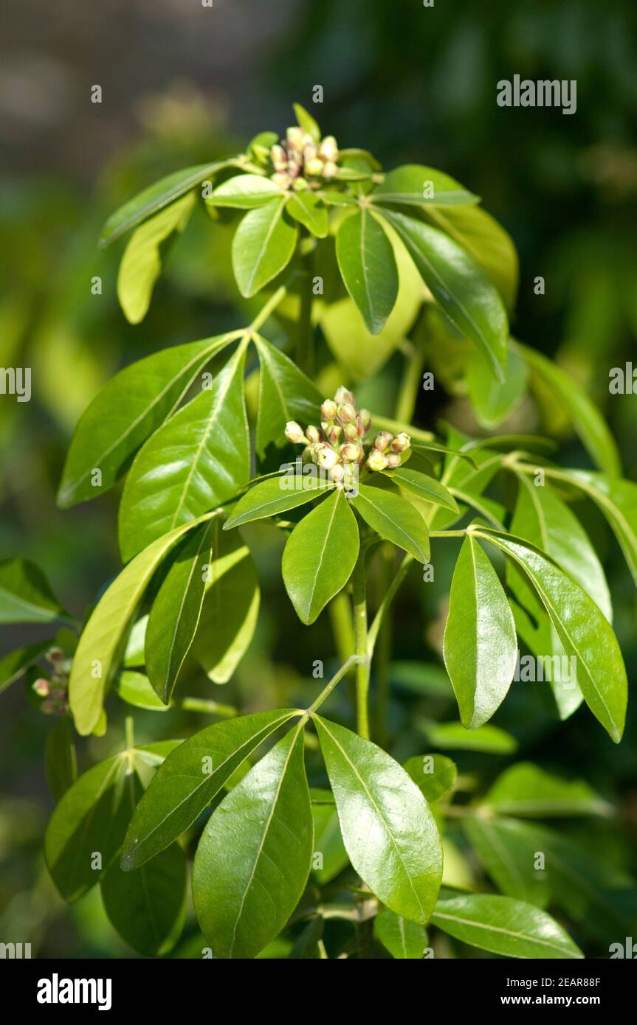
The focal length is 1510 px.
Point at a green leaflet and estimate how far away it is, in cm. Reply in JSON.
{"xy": [255, 854], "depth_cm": 36.0}
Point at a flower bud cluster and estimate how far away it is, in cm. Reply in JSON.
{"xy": [347, 441], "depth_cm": 38.7}
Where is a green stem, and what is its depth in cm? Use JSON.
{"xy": [360, 646], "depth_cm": 39.3}
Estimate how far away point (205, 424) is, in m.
0.406
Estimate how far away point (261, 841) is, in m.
0.360
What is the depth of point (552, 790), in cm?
52.8
